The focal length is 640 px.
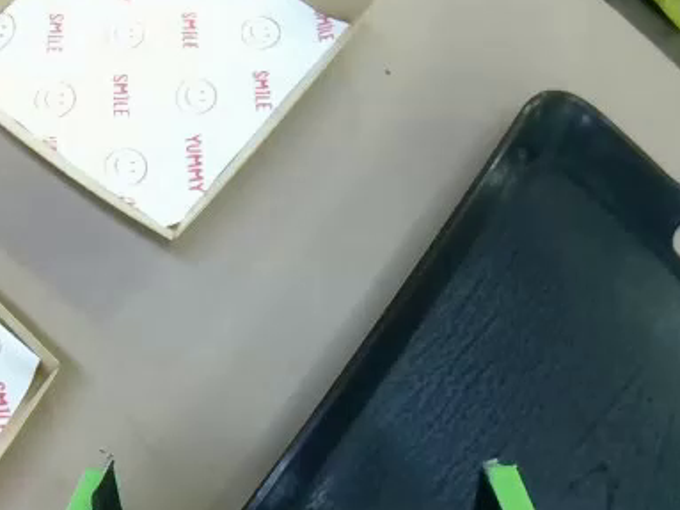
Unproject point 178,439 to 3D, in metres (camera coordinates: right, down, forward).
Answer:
(-0.062, 0.071, 0.235)

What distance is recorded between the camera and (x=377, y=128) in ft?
0.93

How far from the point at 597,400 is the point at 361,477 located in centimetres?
11.5

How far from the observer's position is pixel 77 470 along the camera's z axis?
224 mm

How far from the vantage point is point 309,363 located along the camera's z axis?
25.3 centimetres

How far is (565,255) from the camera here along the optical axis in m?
0.28

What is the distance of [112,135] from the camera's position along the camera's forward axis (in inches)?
10.17

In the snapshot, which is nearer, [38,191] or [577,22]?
[38,191]

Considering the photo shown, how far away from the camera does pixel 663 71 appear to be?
1.108 ft

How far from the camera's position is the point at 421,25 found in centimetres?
30.5

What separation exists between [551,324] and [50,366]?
211 millimetres

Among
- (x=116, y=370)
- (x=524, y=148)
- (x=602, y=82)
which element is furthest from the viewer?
(x=602, y=82)

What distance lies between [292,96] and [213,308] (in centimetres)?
9.6

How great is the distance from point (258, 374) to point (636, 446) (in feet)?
0.58

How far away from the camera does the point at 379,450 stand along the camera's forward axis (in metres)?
0.24

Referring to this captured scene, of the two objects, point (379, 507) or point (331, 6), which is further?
point (331, 6)

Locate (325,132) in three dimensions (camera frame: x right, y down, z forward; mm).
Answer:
(-6, -54, 279)

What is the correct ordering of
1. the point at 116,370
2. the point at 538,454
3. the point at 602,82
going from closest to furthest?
the point at 116,370, the point at 538,454, the point at 602,82

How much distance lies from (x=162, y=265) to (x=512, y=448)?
163 millimetres

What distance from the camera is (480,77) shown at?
0.30 meters

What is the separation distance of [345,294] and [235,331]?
4.7cm

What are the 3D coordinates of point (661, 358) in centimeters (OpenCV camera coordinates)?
(15.7, 4.7, 28.4)

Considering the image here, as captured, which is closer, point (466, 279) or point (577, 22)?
point (466, 279)
